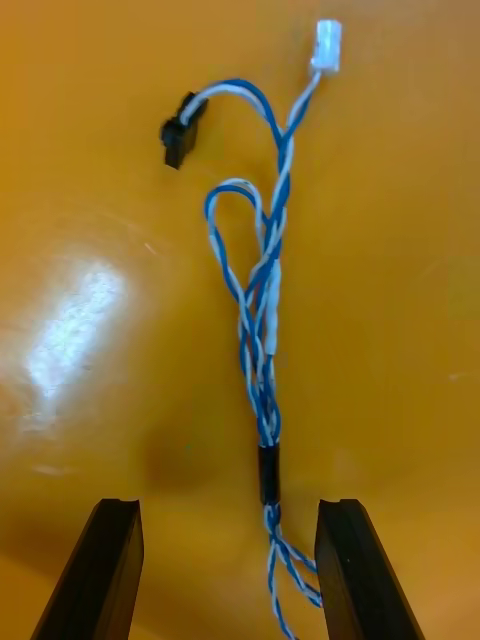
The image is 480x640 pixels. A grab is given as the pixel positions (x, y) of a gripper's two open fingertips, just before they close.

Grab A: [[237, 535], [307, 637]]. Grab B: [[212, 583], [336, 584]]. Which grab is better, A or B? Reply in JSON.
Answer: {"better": "B", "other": "slips"}

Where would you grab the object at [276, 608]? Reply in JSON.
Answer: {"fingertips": [[235, 585], [312, 576]]}

